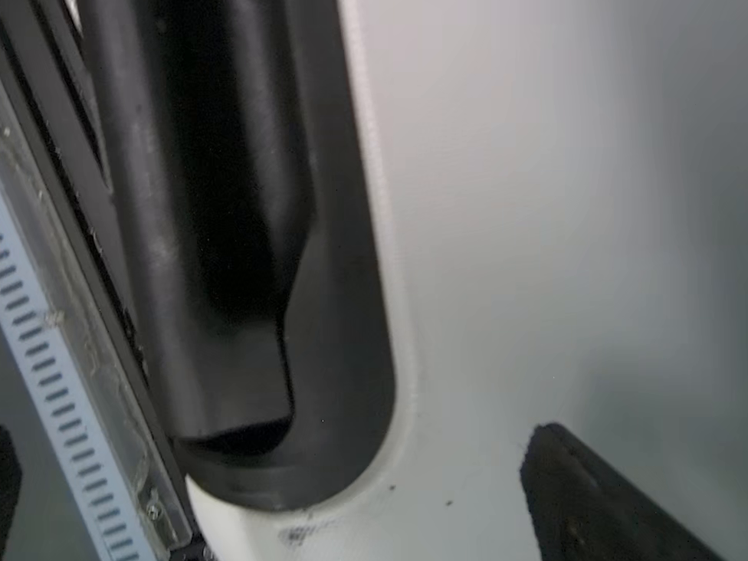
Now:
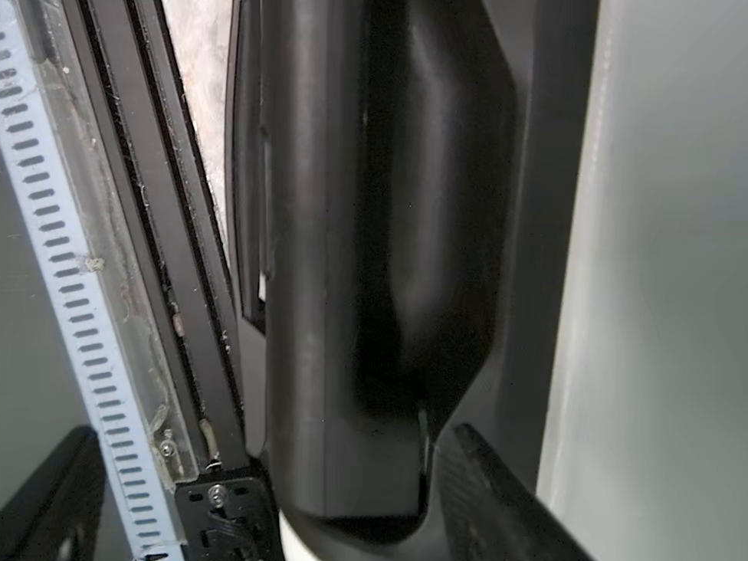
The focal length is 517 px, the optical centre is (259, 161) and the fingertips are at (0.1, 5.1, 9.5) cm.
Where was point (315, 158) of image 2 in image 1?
[125, 68]
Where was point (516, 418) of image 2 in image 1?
[349, 282]
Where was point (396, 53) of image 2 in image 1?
out of view
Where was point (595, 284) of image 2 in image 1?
[383, 120]
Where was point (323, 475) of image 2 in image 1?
[192, 393]
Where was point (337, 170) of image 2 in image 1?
[137, 79]
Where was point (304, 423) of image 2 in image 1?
[167, 336]
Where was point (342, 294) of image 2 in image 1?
[173, 195]
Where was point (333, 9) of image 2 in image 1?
out of view
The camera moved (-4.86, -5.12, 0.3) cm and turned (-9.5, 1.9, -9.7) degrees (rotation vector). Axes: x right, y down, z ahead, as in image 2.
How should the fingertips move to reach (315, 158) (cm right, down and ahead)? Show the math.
Same point in image 1: (125, 68)
Lens distortion: small
With the camera's turn undone = (125, 68) rotated by (9.5, -1.9, 9.7) degrees = (126, -50)
Shift in y = -50 - 158 = -208 px
Pixels from centre = -50 - 161 = -211 px
Depth = (focal length * move down - pixels from centre * move ahead) / shift = (517 * (-5.12) - (-211) * 0.3) / (-208) = (-2647.04 - (-63.3)) / (-208) = -2583.74 / (-208) = 12.4 cm
Right of the camera = (x - centre x) * depth / focal length = (315 - 259) * 12.4 / 517 = 1.3 cm
Down from the camera = (y - centre y) * depth / focal length = (158 - 161) * 12.4 / 517 = -0.1 cm
From the fingertips = (right, down, depth) - fingertips = (1.3, -0.1, 12.4) - (0.1, 5.1, 9.5) = (1.2, -5.2, 2.9) cm
Between the fingers? no
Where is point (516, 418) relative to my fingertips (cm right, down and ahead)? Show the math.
Same point in image 1: (349, 282)
Lens distortion: small
With the camera's turn undone = (349, 282) rotated by (9.5, -1.9, 9.7) degrees = (315, 206)
Shift in y = 206 - 418 = -212 px
Pixels from centre = 206 - 161 = 45 px
Depth = (focal length * move down - pixels from centre * move ahead) / shift = (517 * (-5.12) - 45 * 0.3) / (-212) = (-2647.04 - 13.5) / (-212) = -2660.54 / (-212) = 12.5 cm
Right of the camera: about 6.2 cm
Down from the camera: about 5.8 cm
From the fingertips = (right, down, depth) - fingertips = (6.2, 5.8, 12.5) - (0.1, 5.1, 9.5) = (6.1, 0.7, 3.0) cm
Between the fingers? no
